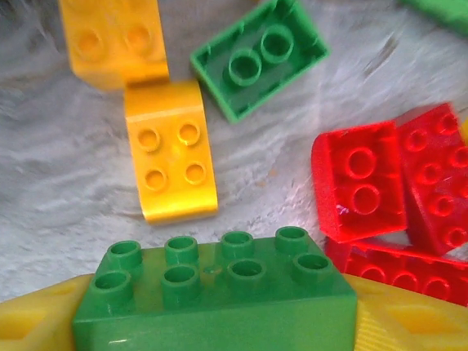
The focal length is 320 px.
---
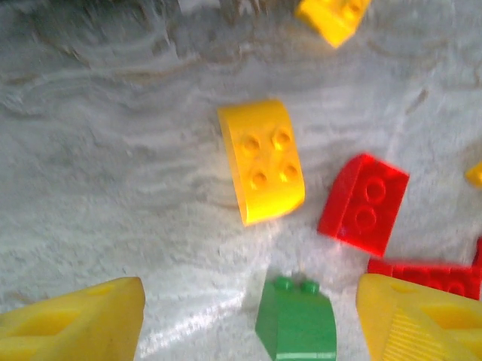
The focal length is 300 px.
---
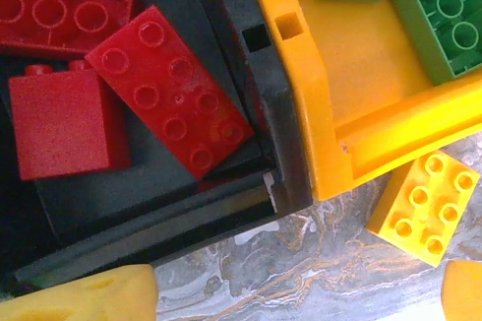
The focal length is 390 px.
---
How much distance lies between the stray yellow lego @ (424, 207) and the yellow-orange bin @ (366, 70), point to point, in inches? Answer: about 2.8 inches
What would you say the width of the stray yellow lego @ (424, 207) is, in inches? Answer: about 1.4 inches
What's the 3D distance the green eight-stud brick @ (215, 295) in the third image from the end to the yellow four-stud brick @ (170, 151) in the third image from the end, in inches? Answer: about 2.6 inches
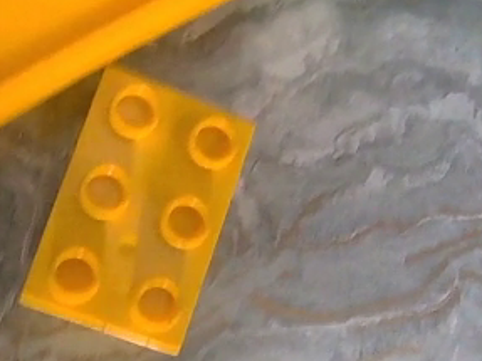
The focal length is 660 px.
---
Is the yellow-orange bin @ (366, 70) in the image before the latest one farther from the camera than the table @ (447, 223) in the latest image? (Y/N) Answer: Y
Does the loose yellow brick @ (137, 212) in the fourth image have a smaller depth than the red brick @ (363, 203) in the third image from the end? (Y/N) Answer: Y
